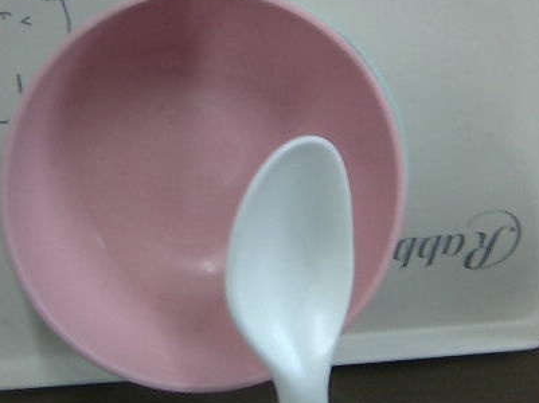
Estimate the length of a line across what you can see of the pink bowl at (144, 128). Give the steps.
Physical span ~ 13.7 cm
Edges: (34, 305), (365, 64)
Span in the image = sqrt((365 - 34)**2 + (305 - 64)**2) = 409 px
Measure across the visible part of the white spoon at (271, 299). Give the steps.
Physical span ~ 3.5 cm
Edges: (227, 299), (348, 299)
Span in the image = 348 - 227 = 121 px
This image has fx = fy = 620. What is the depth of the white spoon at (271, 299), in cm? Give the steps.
Depth = focal length * physical span / span in the image = 620 * 3.5 / 121 = 17.9 cm
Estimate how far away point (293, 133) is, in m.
0.253
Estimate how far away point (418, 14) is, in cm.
26.7
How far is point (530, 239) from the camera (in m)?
0.284
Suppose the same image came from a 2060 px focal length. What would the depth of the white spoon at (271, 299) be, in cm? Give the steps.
Depth = focal length * physical span / span in the image = 2060 * 3.5 / 121 = 59.6 cm
